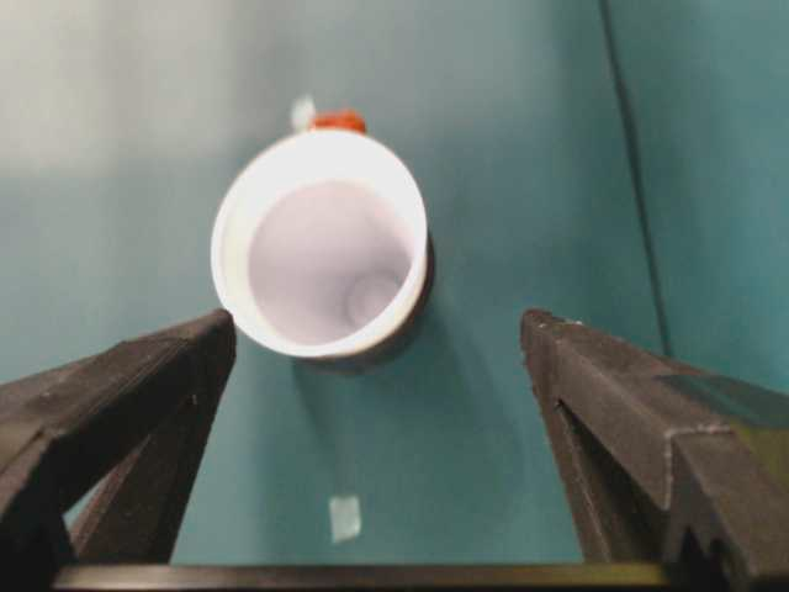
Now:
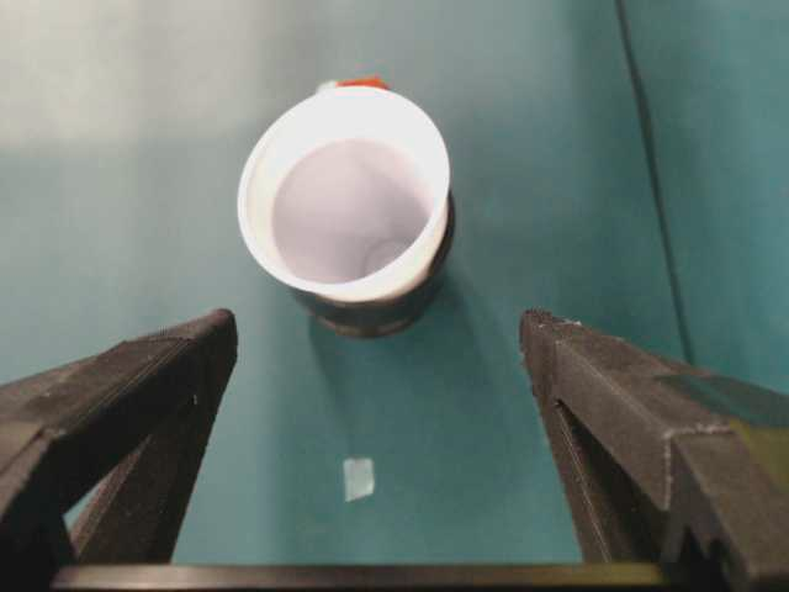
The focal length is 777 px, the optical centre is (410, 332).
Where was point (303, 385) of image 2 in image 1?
[286, 423]
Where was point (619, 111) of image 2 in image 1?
[604, 125]
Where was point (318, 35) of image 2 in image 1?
[290, 53]
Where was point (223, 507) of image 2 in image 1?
[209, 552]
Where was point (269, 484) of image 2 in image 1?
[255, 526]
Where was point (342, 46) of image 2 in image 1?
[314, 64]
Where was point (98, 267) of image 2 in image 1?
[70, 306]
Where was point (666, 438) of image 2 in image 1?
on the gripper
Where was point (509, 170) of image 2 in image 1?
[491, 191]
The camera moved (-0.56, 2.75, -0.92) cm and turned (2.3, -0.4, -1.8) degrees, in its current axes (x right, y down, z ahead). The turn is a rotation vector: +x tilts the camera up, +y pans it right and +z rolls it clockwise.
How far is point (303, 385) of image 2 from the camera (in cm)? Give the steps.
In image 1: (286, 423)
Lens distortion: small
Without the rotation = (286, 423) rotated by (-2.3, 0.4, 1.8) degrees = (288, 451)
Shift in y = 451 - 385 = 66 px
Pixels from centre = 451 - 332 = 119 px
Depth = (focal length × move down - pixels from centre × move ahead) / shift = (777 × 2.75 - 119 × (-0.92)) / 66 = (2136.75 - (-109.48)) / 66 = 2246.23 / 66 = 34.0 cm
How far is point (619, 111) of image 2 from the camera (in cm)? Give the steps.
In image 1: (604, 125)
Lens distortion: small
Without the rotation = (604, 125) rotated by (-2.3, 0.4, 1.8) degrees = (614, 164)
Shift in y = 164 - 111 = 53 px
Pixels from centre = 164 - 332 = -168 px
Depth = (focal length × move down - pixels from centre × move ahead) / shift = (777 × 2.75 - (-168) × (-0.92)) / 53 = (2136.75 - 154.56) / 53 = 1982.19 / 53 = 37.4 cm
